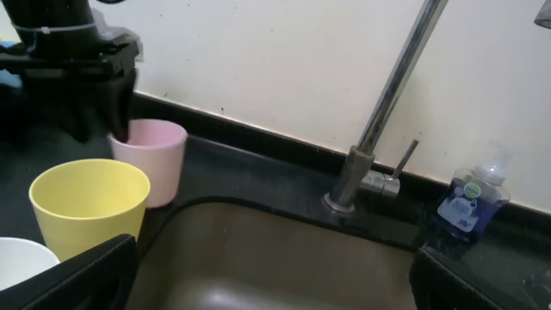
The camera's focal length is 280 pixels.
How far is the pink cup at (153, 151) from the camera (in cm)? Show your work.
True size ~ 8.9 cm
Opposite edges: (133, 120), (177, 186)
Size in the image = sqrt((177 - 133)**2 + (186 - 120)**2) = 79 px
Distance from the camera = focal length * true size / size in the image = 280 * 8.9 / 79 = 31.5 cm
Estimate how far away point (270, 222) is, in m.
0.407
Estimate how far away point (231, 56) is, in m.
0.472
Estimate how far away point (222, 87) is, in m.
0.496
